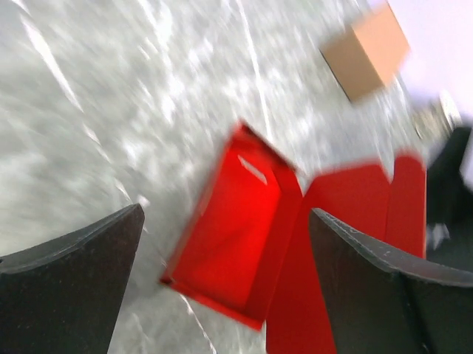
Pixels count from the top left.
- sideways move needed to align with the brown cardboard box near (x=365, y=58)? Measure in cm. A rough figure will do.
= right 17
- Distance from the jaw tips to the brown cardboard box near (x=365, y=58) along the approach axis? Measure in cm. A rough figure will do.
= 28
